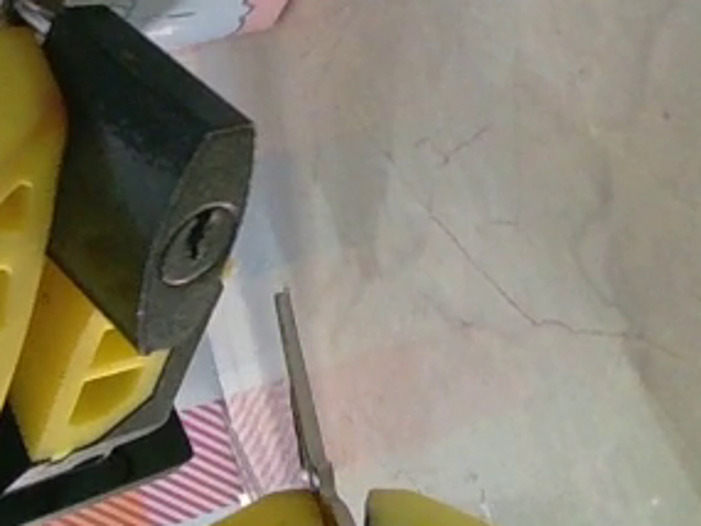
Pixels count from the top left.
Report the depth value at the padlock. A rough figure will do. 10 cm
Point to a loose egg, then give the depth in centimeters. Can't see any loose egg
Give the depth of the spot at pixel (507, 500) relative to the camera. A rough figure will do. 14 cm
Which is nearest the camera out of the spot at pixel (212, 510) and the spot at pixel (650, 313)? The spot at pixel (650, 313)
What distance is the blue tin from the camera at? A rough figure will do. No blue tin in view
